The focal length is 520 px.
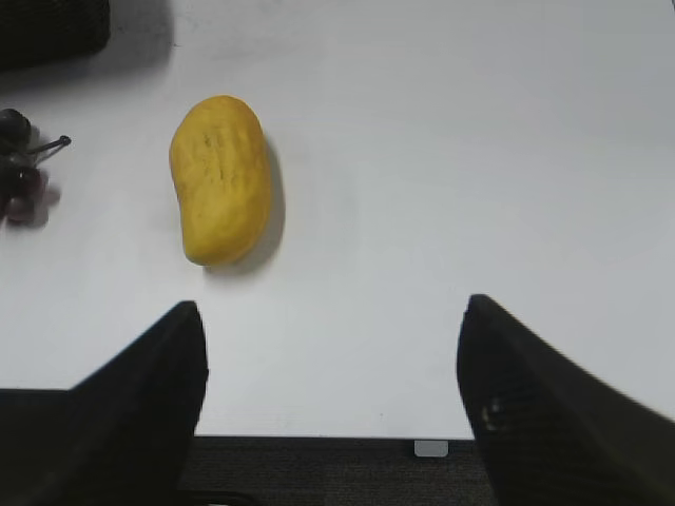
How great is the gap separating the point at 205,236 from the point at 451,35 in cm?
26.1

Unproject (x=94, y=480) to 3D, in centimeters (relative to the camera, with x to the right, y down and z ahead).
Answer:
(-3.2, 3.3, 6.9)

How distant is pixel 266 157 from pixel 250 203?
0.04m

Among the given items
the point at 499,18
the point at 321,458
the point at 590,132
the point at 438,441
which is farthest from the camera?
the point at 321,458

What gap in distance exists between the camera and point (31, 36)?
372 millimetres

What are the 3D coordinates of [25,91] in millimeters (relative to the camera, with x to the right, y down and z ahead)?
(-242, -110, 403)

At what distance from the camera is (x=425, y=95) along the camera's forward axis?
0.40m

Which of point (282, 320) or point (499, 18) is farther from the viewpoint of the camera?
point (499, 18)

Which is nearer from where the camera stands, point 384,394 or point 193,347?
point 193,347

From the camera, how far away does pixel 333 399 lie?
0.31 meters

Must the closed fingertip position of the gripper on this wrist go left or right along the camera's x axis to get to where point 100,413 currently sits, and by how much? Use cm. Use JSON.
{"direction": "left", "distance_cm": 3.4}

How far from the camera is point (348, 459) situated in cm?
86.2

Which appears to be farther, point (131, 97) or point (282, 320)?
point (131, 97)

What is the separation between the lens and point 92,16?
0.38m

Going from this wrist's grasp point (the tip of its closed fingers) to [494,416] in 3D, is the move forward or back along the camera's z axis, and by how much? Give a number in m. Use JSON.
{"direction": "back", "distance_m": 0.020}

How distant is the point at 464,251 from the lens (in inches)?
13.64

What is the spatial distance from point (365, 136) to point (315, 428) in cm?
20.5

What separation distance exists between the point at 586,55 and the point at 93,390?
43.4cm

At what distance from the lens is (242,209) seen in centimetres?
31.2

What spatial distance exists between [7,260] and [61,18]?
173 millimetres

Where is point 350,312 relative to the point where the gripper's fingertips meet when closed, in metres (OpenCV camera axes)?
(0.008, 0.025, 0.210)

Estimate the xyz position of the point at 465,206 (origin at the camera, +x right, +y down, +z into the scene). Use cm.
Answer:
(8.7, -1.9, 36.0)

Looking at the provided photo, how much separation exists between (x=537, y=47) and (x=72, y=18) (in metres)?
0.35

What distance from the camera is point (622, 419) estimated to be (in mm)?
73

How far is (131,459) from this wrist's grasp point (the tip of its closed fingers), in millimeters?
51

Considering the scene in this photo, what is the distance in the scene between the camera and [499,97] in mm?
395

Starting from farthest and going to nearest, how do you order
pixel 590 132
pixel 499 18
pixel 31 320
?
1. pixel 499 18
2. pixel 590 132
3. pixel 31 320
